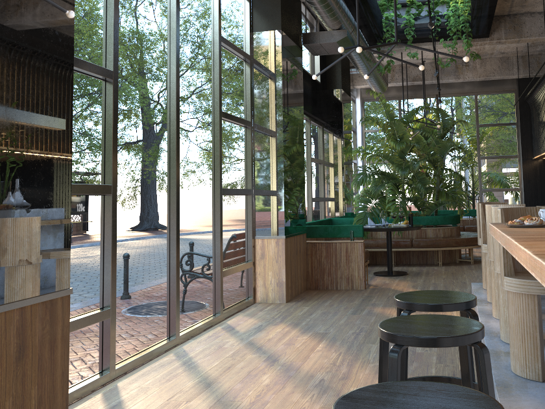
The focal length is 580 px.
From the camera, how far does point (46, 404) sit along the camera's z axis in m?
3.01

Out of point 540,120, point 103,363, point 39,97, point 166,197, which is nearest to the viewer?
point 39,97

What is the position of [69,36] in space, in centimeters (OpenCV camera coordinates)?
(-108, -89, 312)

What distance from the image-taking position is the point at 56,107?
3.03 meters

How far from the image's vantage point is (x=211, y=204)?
235 inches

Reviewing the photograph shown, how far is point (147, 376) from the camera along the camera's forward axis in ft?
14.1

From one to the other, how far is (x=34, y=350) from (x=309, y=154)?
24.0ft

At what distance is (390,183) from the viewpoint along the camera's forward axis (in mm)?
10406

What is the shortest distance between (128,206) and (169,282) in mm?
918

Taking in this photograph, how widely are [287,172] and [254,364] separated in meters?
3.06

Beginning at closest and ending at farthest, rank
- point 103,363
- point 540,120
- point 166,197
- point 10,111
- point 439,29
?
1. point 10,111
2. point 103,363
3. point 166,197
4. point 439,29
5. point 540,120

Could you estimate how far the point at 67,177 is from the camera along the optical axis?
313 cm

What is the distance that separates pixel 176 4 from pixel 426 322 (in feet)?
12.7

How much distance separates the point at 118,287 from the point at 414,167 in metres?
7.10

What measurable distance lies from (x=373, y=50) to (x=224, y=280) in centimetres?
295

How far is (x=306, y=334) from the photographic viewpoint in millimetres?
5292

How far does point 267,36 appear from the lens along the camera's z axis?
6.95 m

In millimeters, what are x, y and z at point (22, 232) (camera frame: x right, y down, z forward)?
(-1147, 122, 2829)

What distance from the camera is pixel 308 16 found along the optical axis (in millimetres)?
9645

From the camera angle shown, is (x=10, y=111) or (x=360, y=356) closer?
(x=10, y=111)

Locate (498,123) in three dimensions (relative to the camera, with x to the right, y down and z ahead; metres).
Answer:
(5.64, -2.01, 13.80)

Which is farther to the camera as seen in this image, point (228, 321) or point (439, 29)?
point (439, 29)

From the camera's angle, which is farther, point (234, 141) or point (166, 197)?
point (234, 141)
